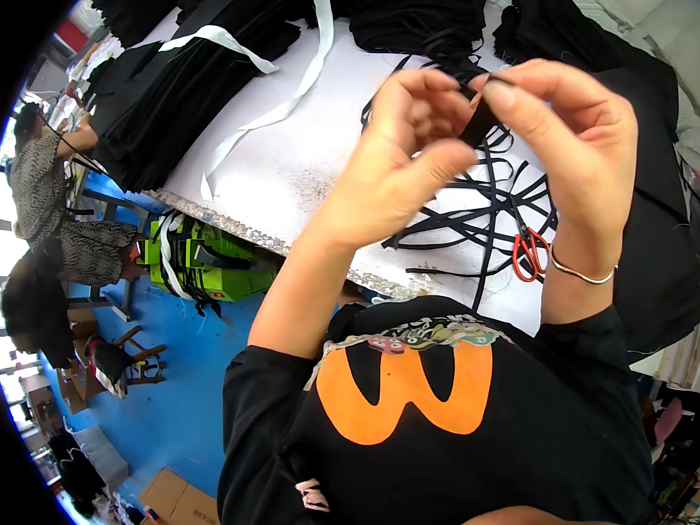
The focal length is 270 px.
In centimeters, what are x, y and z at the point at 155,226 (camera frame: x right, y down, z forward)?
(-85.4, -15.0, 92.6)

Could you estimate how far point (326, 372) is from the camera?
0.210 meters

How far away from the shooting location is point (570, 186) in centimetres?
8.8

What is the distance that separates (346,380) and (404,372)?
0.047 meters

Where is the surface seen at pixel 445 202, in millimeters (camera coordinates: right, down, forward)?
(187, -120, 500)

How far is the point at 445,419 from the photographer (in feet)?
0.518

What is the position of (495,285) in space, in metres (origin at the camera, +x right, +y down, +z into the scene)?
(0.292, 0.047, 0.484)

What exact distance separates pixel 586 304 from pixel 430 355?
165 mm

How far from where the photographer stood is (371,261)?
1.666 ft

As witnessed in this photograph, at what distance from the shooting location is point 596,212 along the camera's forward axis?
8.8 centimetres

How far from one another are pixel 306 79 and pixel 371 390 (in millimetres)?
669

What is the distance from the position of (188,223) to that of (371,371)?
37.68 inches

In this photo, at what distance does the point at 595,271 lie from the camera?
136mm

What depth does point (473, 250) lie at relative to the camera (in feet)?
1.616

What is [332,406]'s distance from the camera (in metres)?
0.186

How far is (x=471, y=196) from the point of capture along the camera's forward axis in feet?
1.636
